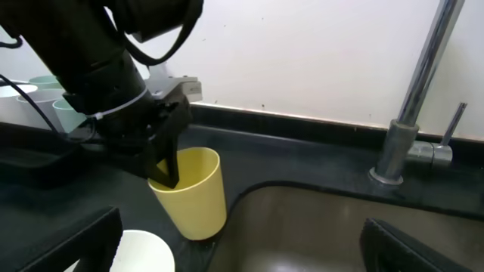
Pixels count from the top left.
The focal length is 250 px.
Is the faucet at (386, 172) found to the left or right of the yellow cup at (192, 202) in this wrist-cam image?
A) left B) right
Answer: B) right
Moving the yellow cup at (192, 202) so it sits at the faucet at (386, 172): farther from the camera, or closer to the camera?
A) closer B) farther
Answer: B) farther
